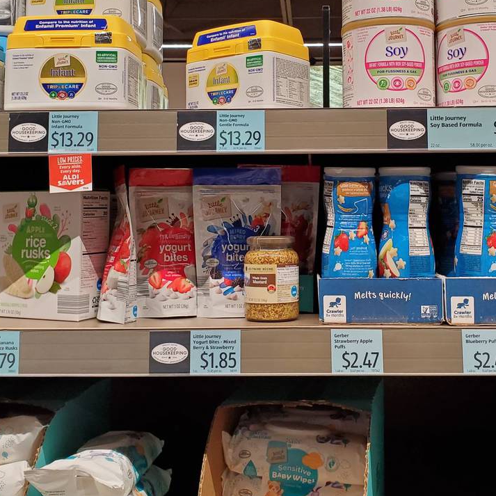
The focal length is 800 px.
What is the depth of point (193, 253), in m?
1.09
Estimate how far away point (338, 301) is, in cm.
94.5
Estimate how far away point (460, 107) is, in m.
0.94
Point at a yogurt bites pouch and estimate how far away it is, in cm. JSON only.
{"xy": [230, 230], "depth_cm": 106.6}
